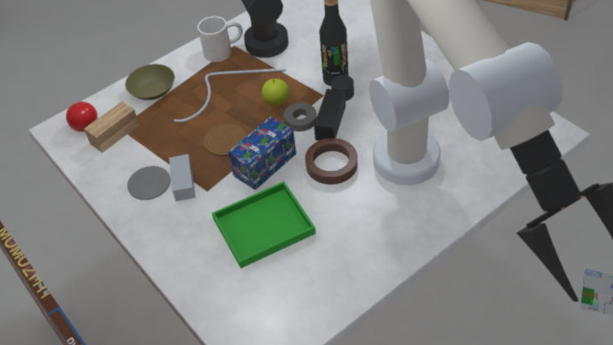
how far apart the block @ (112, 127) and the coaster @ (149, 183)
1. 0.2 ft
2. 0.3 ft
3. 0.5 ft

3. 0.5 ft

Is the block @ (112, 127) at less than 3 ft from the camera?
1. No
2. Yes

1. No

How far are point (417, 305) and the cylinder @ (343, 85) from each other?
1. 1.3 ft
2. 4.1 ft
3. 2.3 ft

3. 2.3 ft

Along the camera's depth axis, how much farther is point (417, 305) than the cylinder @ (343, 85)?
1. 5.9 ft
2. 0.6 ft
3. 1.3 ft
4. 2.8 ft

3. 1.3 ft

Distance of the coaster @ (149, 183) from camera < 10 ft?
1. No
2. Yes

2. Yes

What margin of depth does point (206, 145) have over point (265, 310)?
1. 0.9 ft
2. 2.3 ft
3. 1.4 ft

1. 0.9 ft

Less than 3.1 ft from the camera: is that where point (220, 131) is?
1. Yes
2. No

2. No

